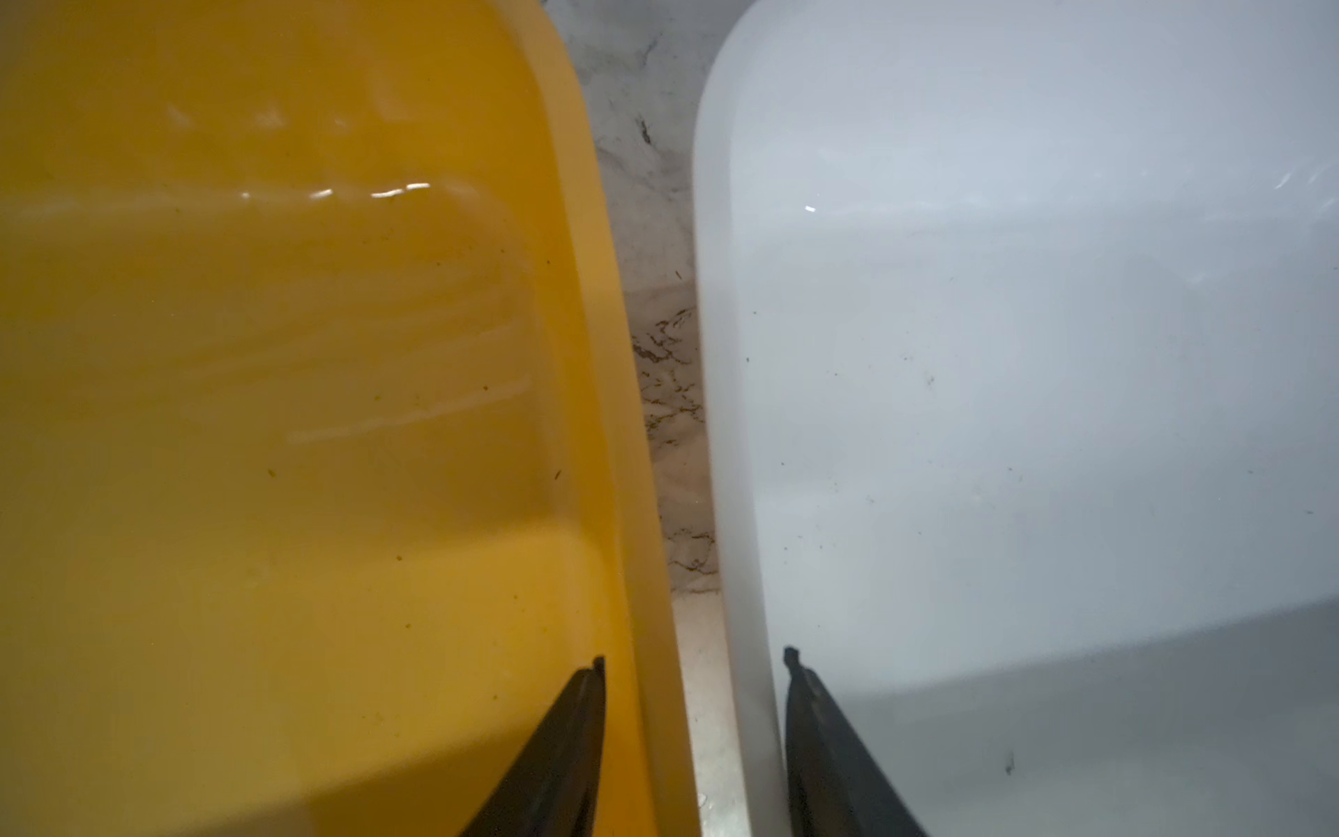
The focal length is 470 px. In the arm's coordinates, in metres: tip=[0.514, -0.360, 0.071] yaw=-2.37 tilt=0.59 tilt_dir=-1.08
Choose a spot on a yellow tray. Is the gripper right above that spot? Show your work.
Yellow tray: pixel (332, 536)
Where the gripper would land: (684, 690)
Offset right in the image ~ -0.094 m
Offset up in the image ~ 0.024 m
Image right, in the arm's axes = (cos(yaw), sin(yaw)) = (cos(-2.37), sin(-2.37)) = (-0.717, -0.697)
Image up, in the arm's axes = (-sin(yaw), cos(yaw)) = (0.697, -0.717)
Move = offset right * image right + offset up * image up = -0.094 * (-0.717, -0.697) + 0.024 * (0.697, -0.717) = (0.084, 0.048) m
Goal = tip + move = (0.514, -0.360) + (0.084, 0.048) = (0.598, -0.312) m
Distance to move = sqrt(0.084**2 + 0.048**2) = 0.097 m
Lined up (within 0.02 m)? 0.097 >= 0.02, so no
